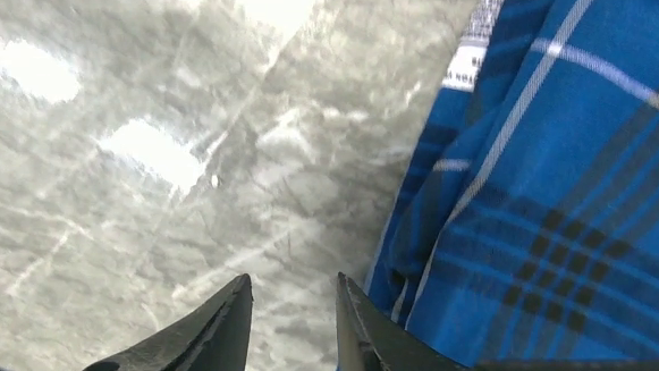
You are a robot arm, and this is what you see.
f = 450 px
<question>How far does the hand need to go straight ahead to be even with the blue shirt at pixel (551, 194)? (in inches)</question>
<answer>Approx. 1.1 in.</answer>
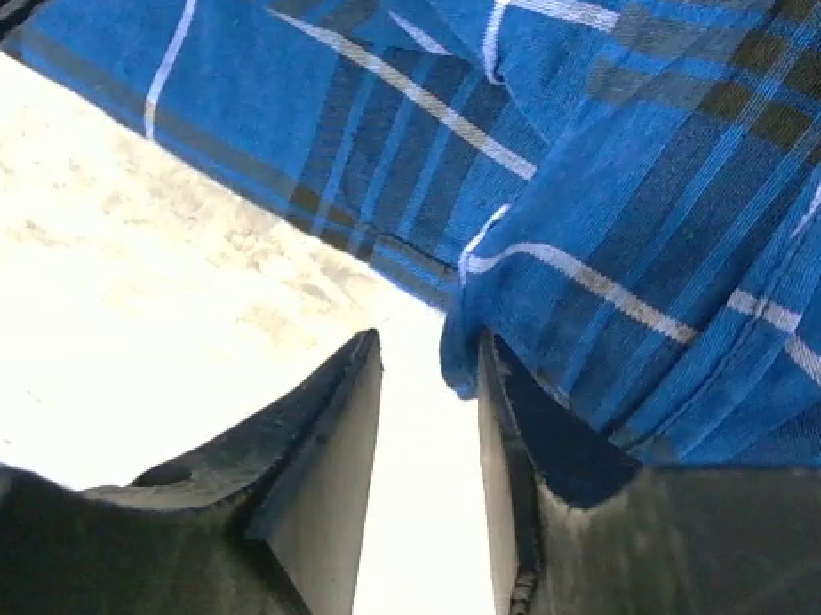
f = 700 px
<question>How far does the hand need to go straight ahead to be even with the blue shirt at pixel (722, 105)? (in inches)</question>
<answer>Approx. 0.6 in.</answer>
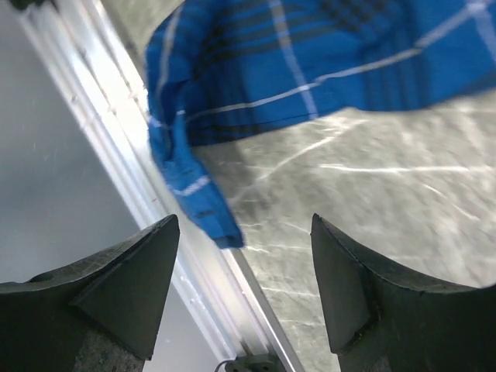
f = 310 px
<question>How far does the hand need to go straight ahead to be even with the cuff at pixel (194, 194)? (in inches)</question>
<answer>Approx. 0.9 in.</answer>
